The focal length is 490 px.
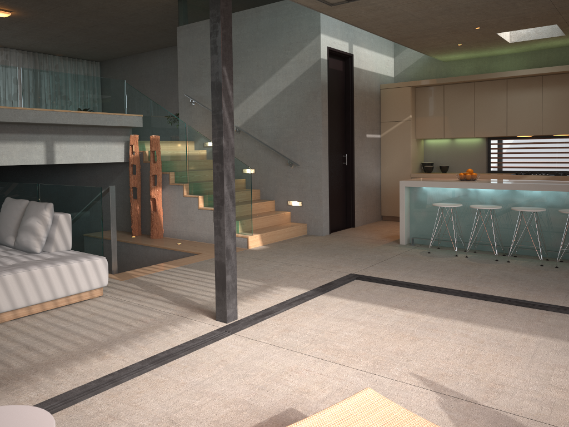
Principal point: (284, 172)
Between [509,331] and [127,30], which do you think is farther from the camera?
[127,30]

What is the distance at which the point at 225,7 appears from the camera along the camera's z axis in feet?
12.3

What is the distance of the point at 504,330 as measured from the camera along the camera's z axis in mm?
3639

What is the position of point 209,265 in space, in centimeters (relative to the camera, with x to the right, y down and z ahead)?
(-89, 110, 581)

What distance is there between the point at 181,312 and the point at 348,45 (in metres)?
5.65

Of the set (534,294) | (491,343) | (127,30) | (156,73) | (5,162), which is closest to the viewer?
(491,343)

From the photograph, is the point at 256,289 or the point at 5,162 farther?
the point at 5,162

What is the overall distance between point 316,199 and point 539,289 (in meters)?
3.73

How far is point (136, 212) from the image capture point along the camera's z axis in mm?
7988

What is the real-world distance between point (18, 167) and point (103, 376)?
924 cm

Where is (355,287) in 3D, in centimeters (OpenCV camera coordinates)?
(70, 114, 484)

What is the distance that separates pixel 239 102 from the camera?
28.4 feet

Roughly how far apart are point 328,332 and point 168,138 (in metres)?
5.01

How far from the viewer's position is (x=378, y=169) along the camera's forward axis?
9209 mm

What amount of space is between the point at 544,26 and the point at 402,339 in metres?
5.85

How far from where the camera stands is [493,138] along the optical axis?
8.76 metres

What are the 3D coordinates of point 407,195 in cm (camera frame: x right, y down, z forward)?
(174, 33, 693)

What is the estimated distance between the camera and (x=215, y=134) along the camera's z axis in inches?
150

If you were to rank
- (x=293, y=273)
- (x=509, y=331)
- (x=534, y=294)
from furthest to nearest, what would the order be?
(x=293, y=273) → (x=534, y=294) → (x=509, y=331)

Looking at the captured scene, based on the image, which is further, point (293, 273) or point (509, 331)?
point (293, 273)

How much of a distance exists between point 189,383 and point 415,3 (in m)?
4.51

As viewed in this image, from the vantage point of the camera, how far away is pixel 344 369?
9.94 ft

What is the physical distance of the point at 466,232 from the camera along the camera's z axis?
6.54m
